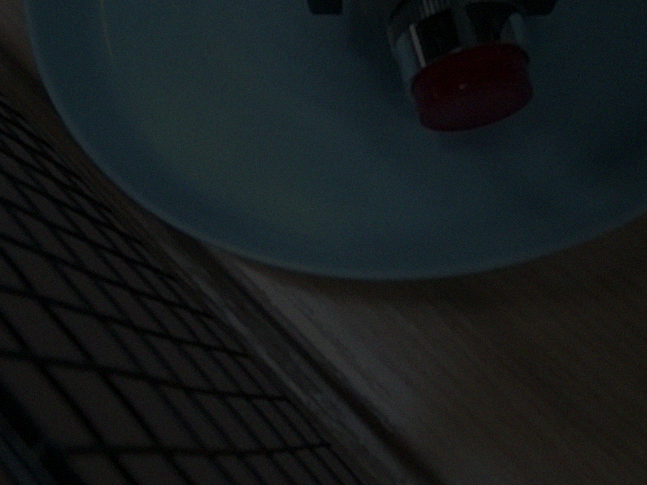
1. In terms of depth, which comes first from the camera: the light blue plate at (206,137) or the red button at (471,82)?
The red button.
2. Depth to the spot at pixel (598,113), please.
~0.145 metres.
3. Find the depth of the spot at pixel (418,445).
~0.139 metres.
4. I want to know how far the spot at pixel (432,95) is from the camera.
~0.134 metres.
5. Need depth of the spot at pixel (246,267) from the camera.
~0.159 metres.
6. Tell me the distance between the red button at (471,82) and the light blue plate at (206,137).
~0.066 metres.
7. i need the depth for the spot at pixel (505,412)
~0.137 metres.
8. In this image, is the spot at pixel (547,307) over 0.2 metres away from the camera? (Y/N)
N.
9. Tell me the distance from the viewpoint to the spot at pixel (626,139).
~0.141 metres.
